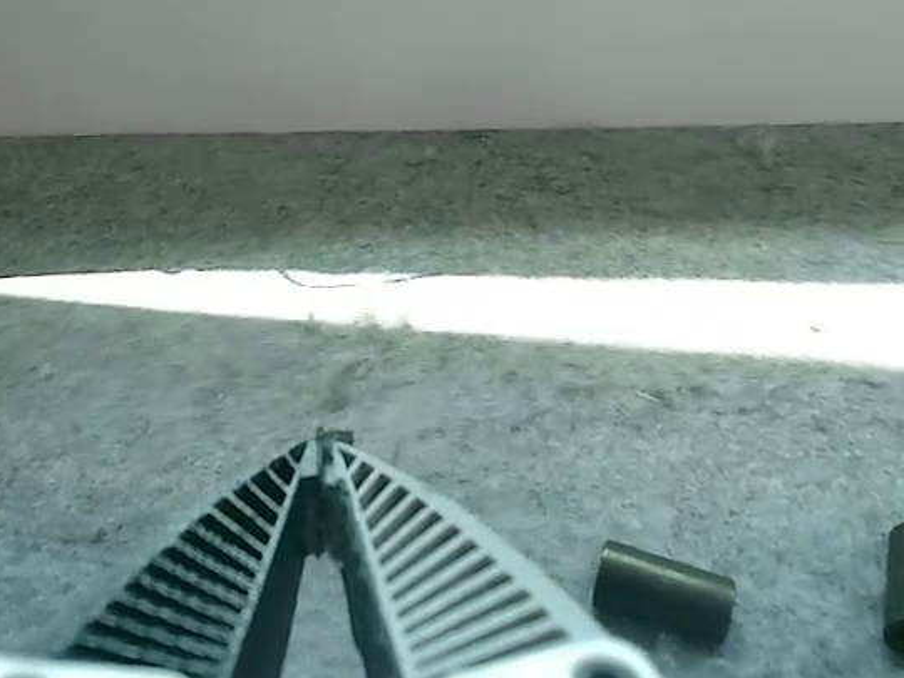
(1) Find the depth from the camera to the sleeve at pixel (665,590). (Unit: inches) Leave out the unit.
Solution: 7.9
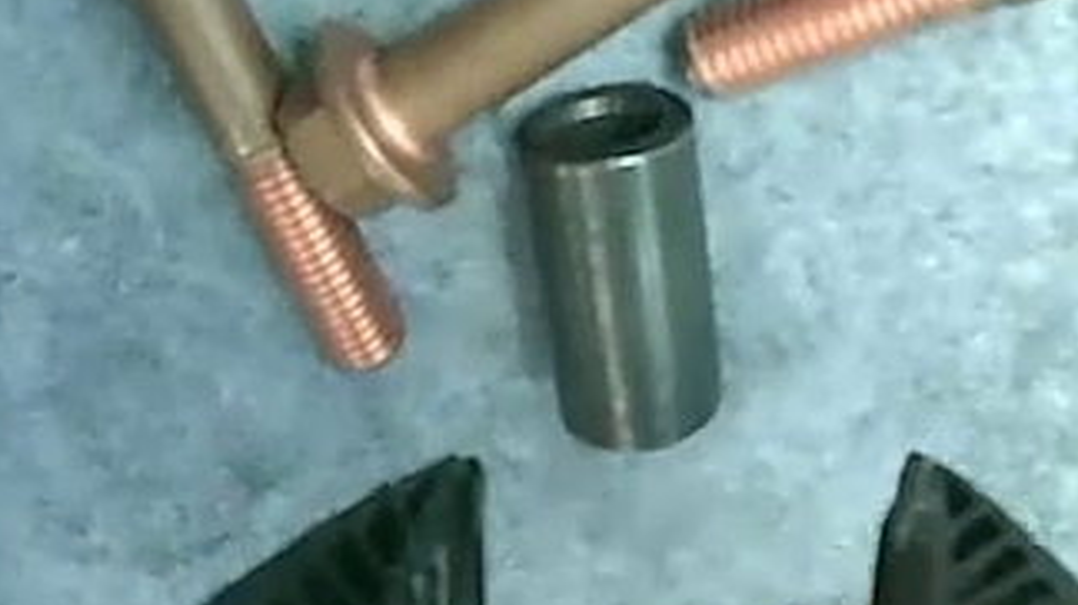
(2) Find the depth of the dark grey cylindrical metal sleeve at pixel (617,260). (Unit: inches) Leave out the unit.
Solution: 5.7
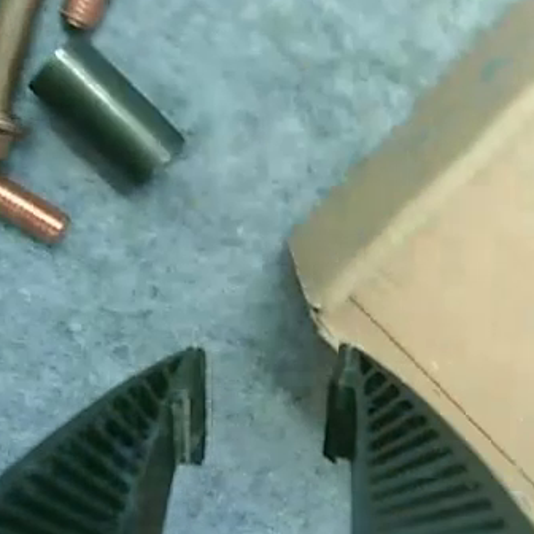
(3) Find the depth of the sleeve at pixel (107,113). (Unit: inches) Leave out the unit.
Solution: 6.4
